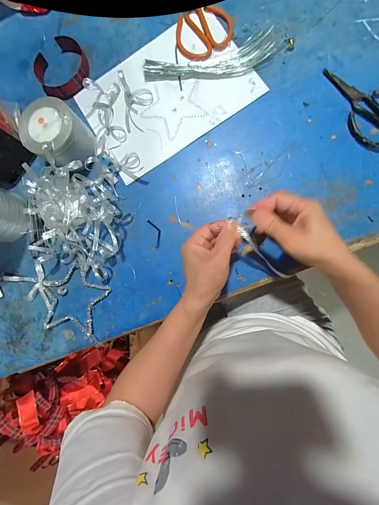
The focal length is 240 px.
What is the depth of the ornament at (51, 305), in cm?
43.1
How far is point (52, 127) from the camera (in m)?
0.368
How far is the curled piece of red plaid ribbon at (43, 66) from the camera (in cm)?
45.0
